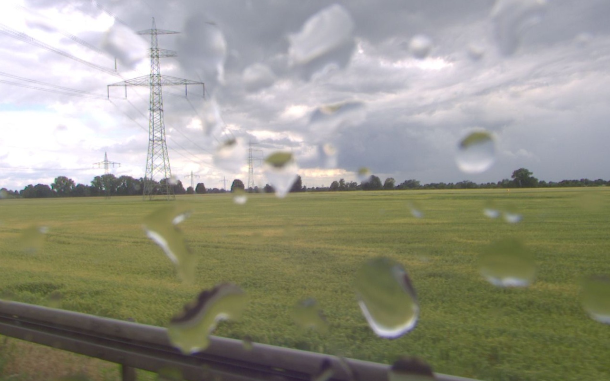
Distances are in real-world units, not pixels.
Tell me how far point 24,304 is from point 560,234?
2839 centimetres

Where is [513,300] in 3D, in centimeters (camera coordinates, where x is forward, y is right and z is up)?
(1155, 511, -260)

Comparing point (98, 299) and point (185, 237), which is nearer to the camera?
point (98, 299)

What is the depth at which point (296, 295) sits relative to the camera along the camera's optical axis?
12.5 m

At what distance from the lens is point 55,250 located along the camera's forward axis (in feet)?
73.6

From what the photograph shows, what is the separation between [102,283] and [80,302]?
10.0ft

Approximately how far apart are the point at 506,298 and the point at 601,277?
5.33 meters

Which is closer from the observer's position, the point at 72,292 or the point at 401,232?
the point at 72,292

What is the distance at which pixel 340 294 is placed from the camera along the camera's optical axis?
41.1ft

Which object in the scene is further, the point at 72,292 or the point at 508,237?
the point at 508,237

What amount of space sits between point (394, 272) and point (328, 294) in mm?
3653

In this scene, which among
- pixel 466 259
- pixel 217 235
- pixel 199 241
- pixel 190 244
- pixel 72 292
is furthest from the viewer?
pixel 217 235

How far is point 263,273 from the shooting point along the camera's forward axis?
1555 centimetres

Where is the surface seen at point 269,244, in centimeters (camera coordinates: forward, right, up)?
(2441, -189, -276)

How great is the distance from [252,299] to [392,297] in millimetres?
3641

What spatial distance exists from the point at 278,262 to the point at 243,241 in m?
8.80

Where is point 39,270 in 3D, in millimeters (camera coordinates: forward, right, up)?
(16137, -9465, -2738)

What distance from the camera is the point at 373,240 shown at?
26512 mm

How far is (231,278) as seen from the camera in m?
14.8

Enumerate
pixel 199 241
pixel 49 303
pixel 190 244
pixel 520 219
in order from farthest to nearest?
pixel 520 219
pixel 199 241
pixel 190 244
pixel 49 303

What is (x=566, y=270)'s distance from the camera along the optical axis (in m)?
16.3

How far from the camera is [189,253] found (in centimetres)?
2108

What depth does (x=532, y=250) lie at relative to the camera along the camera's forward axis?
21.2 metres
